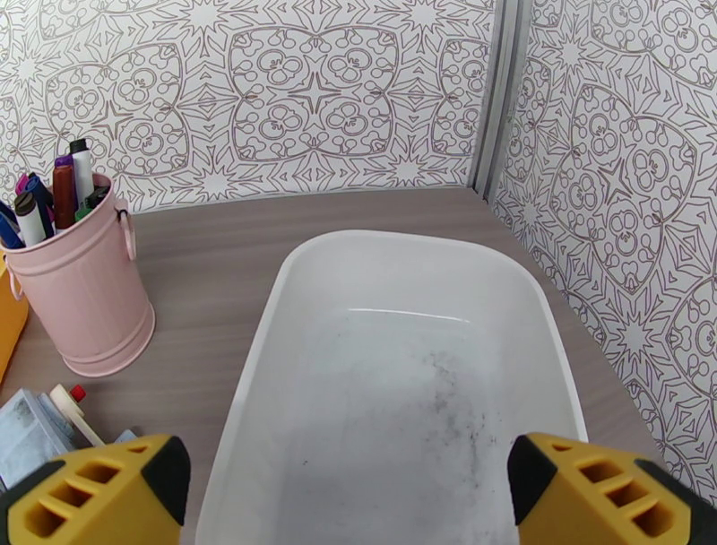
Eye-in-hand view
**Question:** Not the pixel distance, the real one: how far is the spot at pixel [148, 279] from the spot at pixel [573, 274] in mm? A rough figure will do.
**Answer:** 426

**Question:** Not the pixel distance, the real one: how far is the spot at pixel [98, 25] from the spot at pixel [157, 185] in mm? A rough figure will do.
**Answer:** 226

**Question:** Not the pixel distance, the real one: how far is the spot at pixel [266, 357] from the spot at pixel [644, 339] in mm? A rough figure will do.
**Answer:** 321

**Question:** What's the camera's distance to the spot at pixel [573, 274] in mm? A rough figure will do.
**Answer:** 364

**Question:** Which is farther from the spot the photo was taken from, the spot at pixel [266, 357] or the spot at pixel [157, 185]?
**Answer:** spot at pixel [157, 185]

